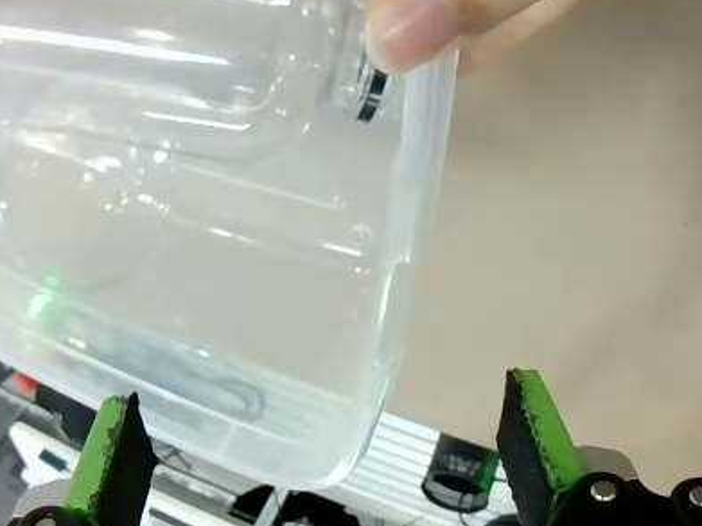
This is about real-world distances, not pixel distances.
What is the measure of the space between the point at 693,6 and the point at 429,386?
350 millimetres

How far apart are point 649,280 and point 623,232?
0.04 meters

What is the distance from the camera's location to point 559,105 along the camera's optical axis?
331 millimetres

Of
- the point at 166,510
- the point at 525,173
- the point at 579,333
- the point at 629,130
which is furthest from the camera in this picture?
the point at 166,510

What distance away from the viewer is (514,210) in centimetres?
38.5

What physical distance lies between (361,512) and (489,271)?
2.446 feet

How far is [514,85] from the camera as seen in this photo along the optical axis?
33.2 cm

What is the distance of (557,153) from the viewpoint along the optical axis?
0.35 m

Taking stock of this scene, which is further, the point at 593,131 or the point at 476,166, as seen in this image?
the point at 476,166

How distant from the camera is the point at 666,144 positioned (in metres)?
0.32

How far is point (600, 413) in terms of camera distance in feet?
1.54

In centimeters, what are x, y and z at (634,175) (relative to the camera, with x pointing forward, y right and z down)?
(33.9, 15.9, -4.8)

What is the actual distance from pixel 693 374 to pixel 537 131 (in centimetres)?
21.6

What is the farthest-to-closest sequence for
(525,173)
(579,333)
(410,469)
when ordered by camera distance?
(410,469)
(579,333)
(525,173)

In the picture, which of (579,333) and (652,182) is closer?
(652,182)

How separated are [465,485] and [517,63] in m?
0.52

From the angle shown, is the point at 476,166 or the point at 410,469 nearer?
the point at 476,166

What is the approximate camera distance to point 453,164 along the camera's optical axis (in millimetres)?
380

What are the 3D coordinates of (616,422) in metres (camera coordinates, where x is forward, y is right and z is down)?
(0.472, 0.209, 0.124)

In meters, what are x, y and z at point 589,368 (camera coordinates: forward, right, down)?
(0.446, 0.173, 0.076)

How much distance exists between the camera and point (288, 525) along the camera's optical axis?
103.6 cm

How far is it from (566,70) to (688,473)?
0.36 meters

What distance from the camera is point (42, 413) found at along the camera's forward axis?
109.7 centimetres
